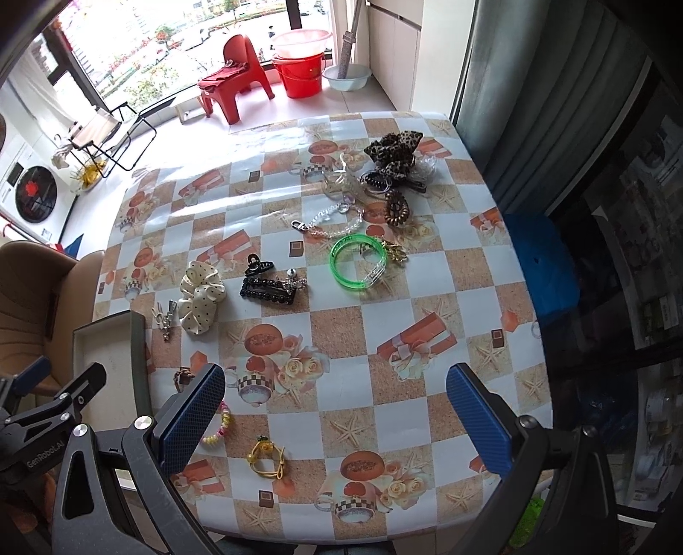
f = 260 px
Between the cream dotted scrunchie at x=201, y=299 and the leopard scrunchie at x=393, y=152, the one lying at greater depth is the leopard scrunchie.
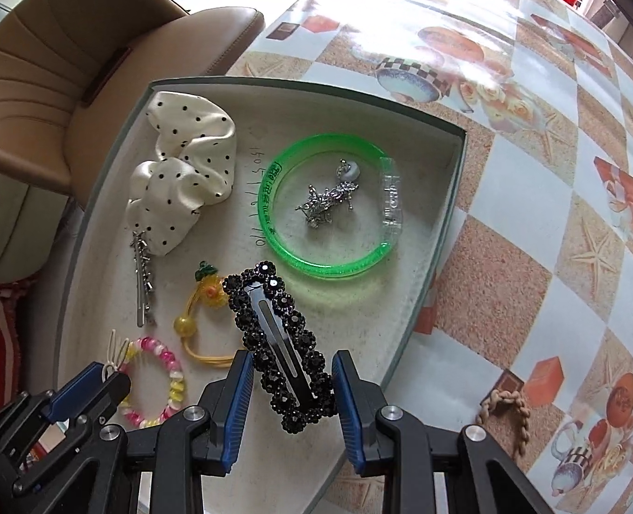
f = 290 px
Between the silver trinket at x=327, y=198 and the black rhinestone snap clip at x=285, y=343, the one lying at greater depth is the silver trinket.
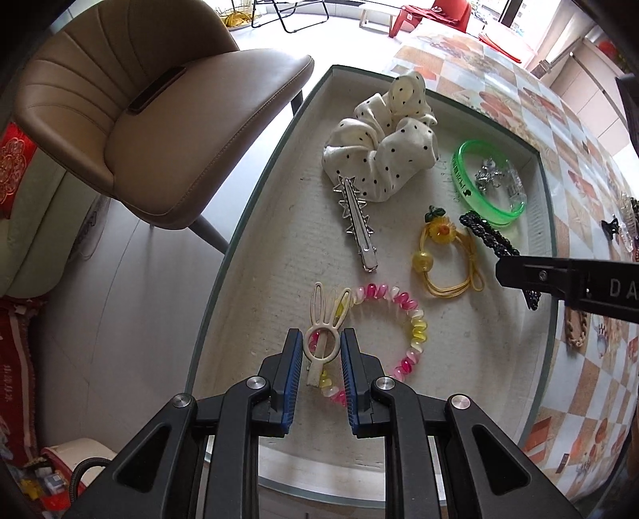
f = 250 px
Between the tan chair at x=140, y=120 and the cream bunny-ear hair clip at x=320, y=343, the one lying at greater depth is the tan chair.
